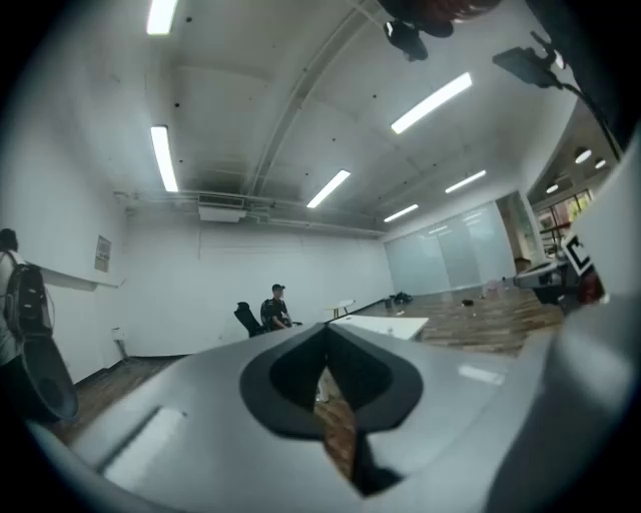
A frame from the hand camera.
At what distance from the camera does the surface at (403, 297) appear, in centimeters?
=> Approximately 441.4cm.
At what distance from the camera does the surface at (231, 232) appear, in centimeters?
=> Approximately 303.7cm.
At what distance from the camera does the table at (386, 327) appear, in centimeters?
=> Approximately 97.7cm.
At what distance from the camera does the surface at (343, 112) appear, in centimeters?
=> Approximately 178.6cm.
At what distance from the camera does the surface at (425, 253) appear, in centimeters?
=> Approximately 448.5cm.
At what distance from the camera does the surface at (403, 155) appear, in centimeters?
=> Approximately 279.9cm.
